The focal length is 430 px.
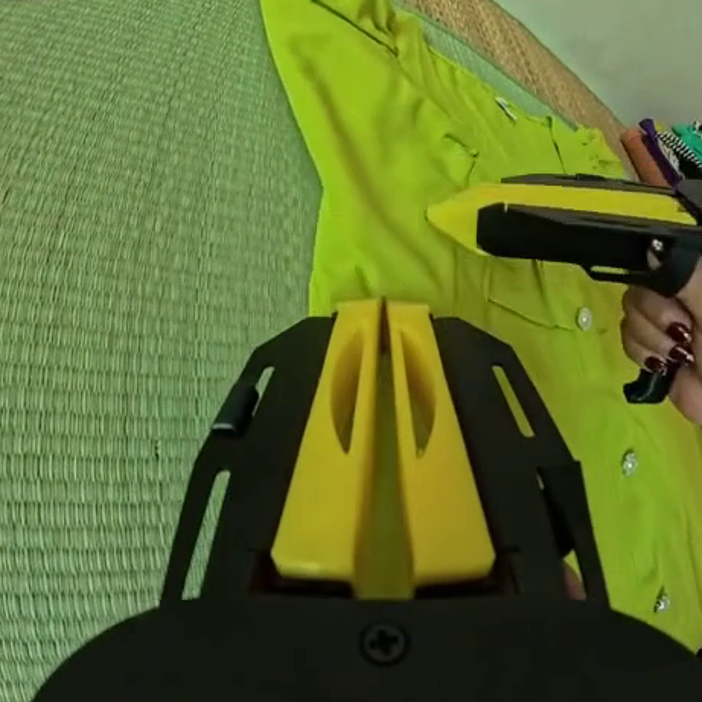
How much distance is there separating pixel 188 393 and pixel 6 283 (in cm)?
11.1

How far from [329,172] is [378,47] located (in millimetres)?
189

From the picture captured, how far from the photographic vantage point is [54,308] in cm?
18.6

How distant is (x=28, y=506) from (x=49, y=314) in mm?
91

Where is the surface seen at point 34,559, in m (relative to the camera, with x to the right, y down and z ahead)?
(-0.141, 0.094, 0.148)

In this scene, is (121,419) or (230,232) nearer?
(121,419)

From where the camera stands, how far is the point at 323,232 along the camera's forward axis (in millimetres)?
279

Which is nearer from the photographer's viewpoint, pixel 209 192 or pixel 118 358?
pixel 118 358

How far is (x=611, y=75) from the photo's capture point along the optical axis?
0.972 m

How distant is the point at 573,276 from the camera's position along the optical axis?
0.474 metres

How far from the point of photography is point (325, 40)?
328 mm

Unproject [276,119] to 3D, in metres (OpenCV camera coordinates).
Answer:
(-0.060, -0.176, 0.297)

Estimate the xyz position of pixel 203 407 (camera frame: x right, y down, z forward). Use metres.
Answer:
(-0.076, 0.029, 0.213)

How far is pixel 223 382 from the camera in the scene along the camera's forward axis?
223mm

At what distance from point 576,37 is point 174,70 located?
1141 millimetres

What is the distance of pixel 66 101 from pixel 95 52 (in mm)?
54

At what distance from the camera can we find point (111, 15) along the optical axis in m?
0.238

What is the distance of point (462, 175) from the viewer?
0.384m

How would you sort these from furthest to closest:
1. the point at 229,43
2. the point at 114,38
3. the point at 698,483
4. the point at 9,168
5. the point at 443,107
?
the point at 698,483, the point at 443,107, the point at 229,43, the point at 114,38, the point at 9,168

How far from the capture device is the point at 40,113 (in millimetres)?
198

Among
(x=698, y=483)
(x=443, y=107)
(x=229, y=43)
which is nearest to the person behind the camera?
(x=229, y=43)

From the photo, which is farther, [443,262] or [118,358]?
[443,262]

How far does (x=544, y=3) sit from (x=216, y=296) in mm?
1120
